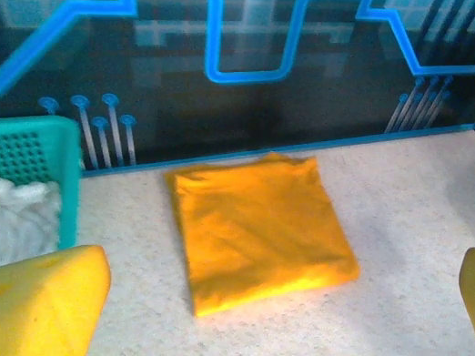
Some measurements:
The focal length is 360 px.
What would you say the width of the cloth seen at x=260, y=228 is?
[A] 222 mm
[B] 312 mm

A

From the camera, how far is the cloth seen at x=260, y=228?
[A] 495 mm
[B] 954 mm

A

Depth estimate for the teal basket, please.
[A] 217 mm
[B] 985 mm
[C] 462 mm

C

